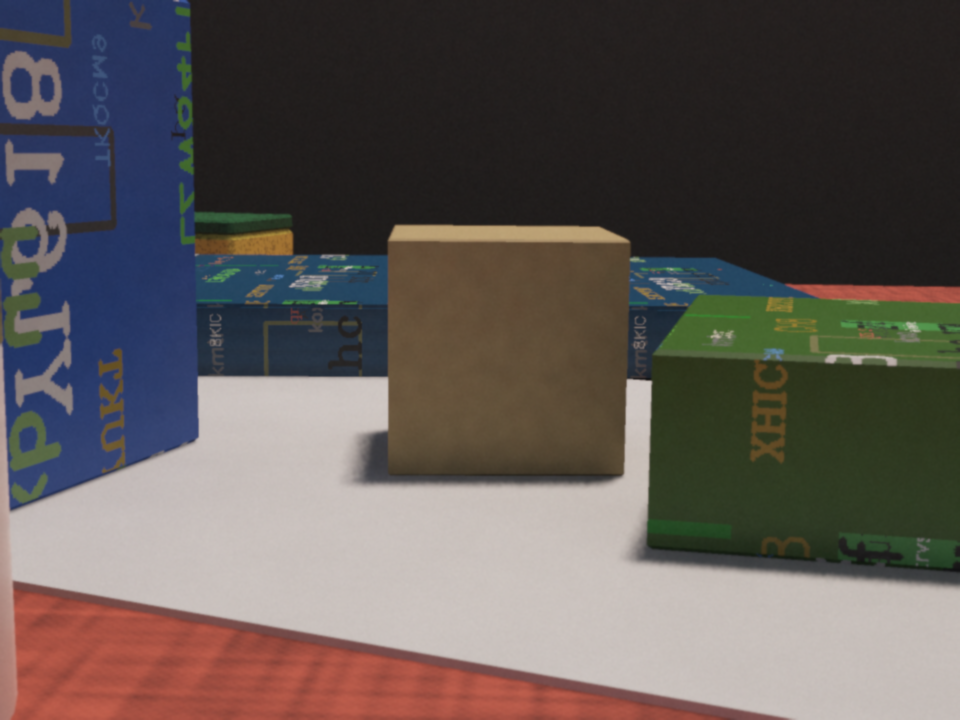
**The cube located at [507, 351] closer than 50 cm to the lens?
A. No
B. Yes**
B

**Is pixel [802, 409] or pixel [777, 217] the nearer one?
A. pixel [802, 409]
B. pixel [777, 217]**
A

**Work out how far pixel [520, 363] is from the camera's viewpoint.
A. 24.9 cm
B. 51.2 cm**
A

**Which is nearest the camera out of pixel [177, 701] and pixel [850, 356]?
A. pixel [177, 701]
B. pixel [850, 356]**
A

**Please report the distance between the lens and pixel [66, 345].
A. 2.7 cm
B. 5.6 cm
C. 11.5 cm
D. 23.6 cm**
D

